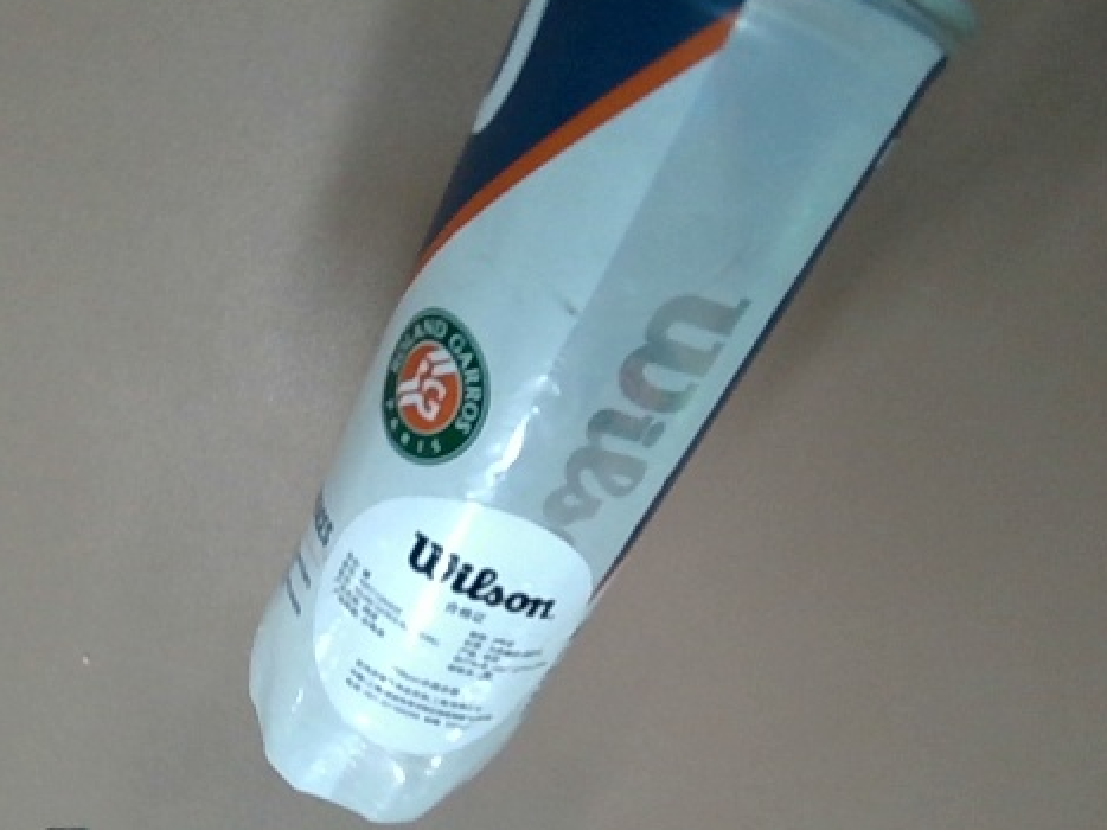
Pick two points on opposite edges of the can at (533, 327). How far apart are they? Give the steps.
Physical size ≈ 6.6 cm
Edge pixels: (423, 255), (701, 437)
Apparent size = √((701 − 423)² + (437 − 255)²) = 332 px
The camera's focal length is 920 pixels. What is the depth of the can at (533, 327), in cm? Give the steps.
Distance = focal length × physical size ÷ apparent size = 920 × 6.6 ÷ 332 = 18.3 cm
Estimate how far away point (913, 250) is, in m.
0.218
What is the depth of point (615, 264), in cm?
15.8
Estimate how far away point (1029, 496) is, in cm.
24.5
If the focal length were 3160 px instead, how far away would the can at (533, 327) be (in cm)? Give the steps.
Distance = focal length × physical size ÷ apparent size = 3160 × 6.6 ÷ 332 = 62.8 cm
